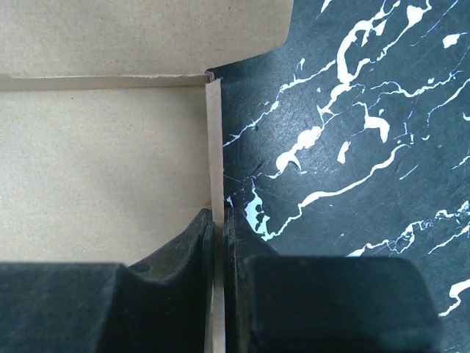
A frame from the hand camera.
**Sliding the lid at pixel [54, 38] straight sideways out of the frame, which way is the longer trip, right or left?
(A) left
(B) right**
(B) right

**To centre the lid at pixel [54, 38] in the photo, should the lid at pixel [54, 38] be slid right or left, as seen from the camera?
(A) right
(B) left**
(A) right

